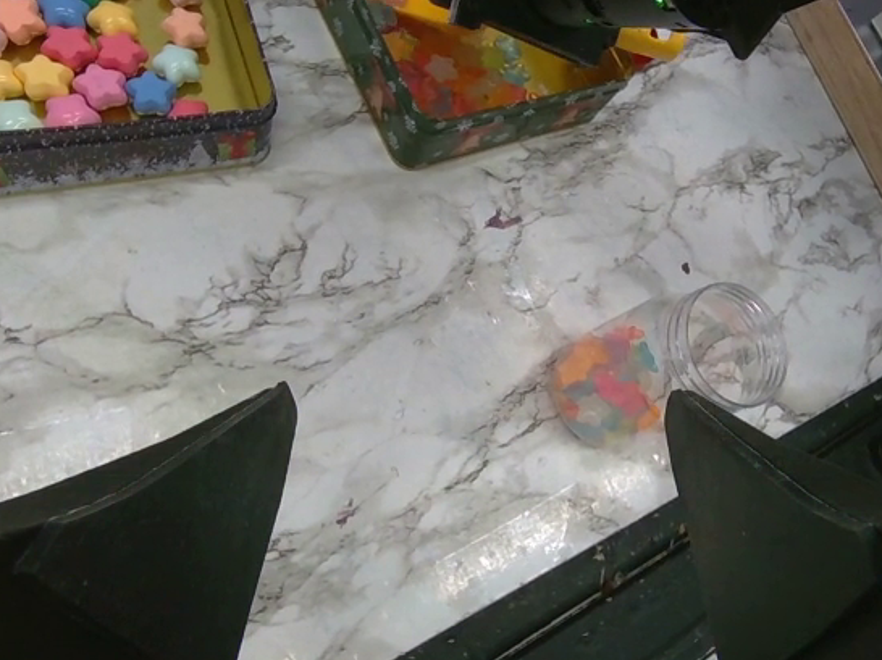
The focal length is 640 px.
The jar at (713, 341), relative to the gripper: left side or right side?
Answer: right
Advance the TCP 0.14 m along its approach direction: would it remain short of the jar at (713, 341)? Yes or no?
Answer: Yes.
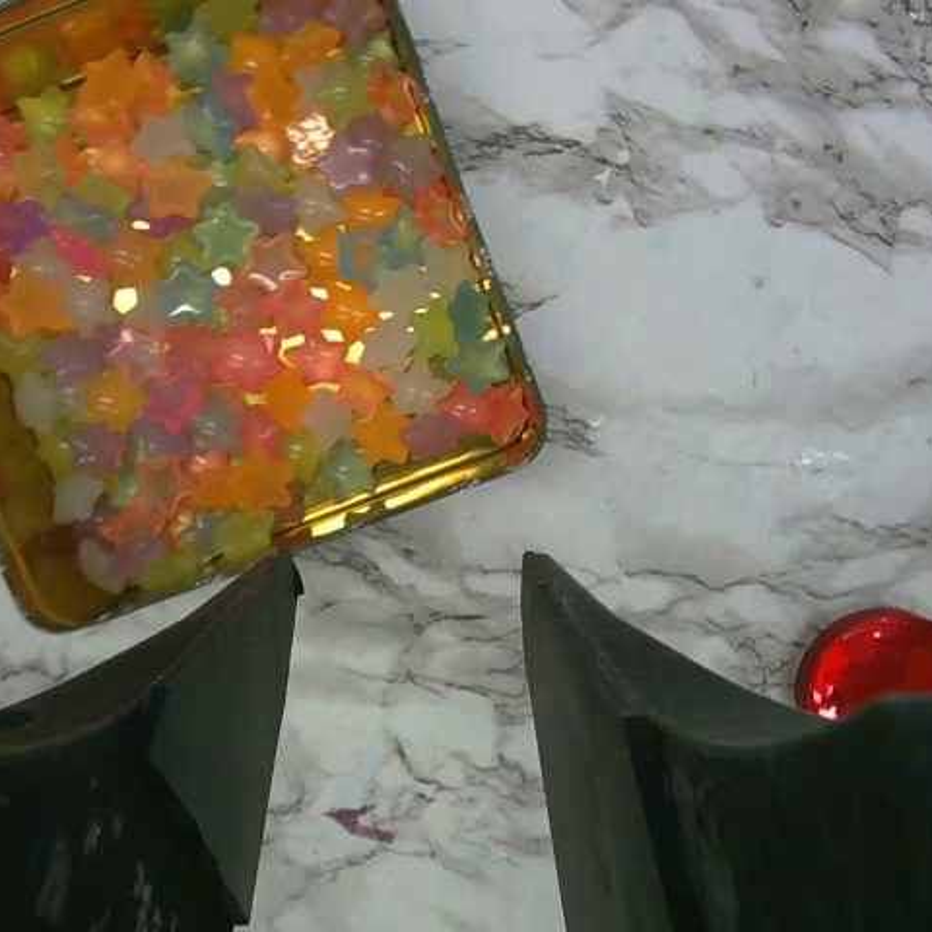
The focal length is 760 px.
The round red cap at (880, 651), relative to the gripper: left side or right side?
Answer: right
Advance the TCP 0.03 m along its approach direction: would it remain short of the round red cap at (880, 651)? Yes or no?
Answer: Yes.
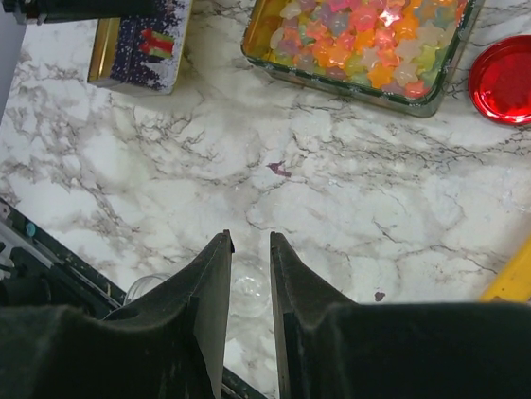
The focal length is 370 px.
The red cap at (517, 78), relative to the gripper: left side or right side?
Answer: right
Advance the TCP 0.3 m along its approach direction: would it remain short of the red cap at (517, 78)? Yes or no?
Answer: No.
